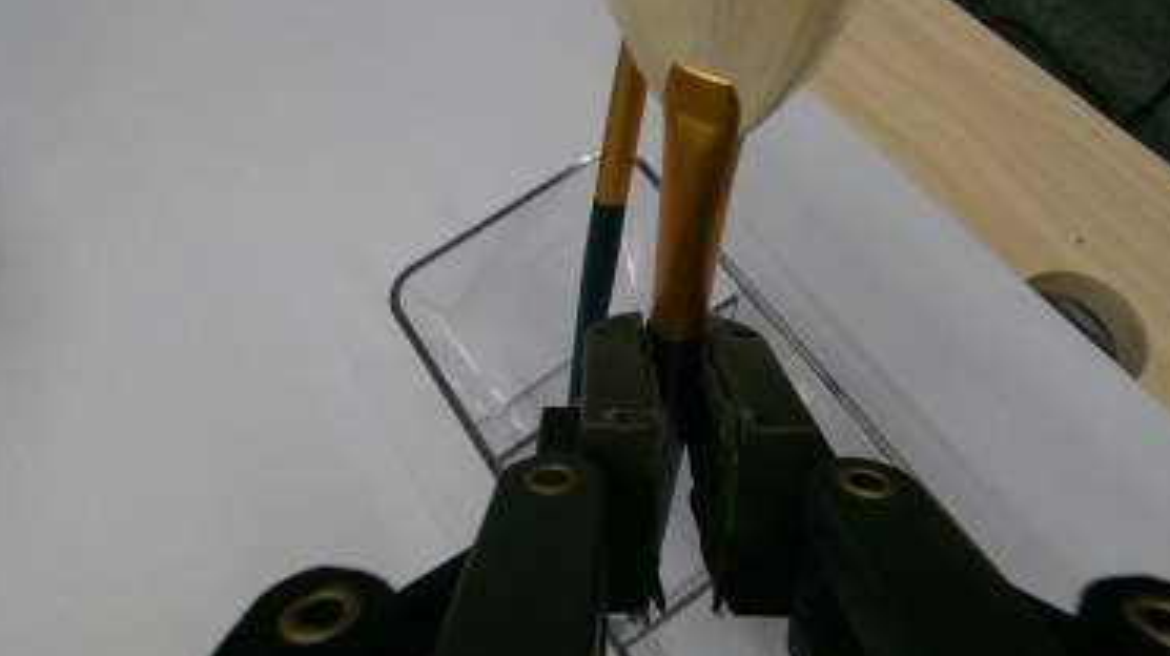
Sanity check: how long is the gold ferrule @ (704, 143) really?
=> 36 mm
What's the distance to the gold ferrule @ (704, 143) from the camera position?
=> 81 mm
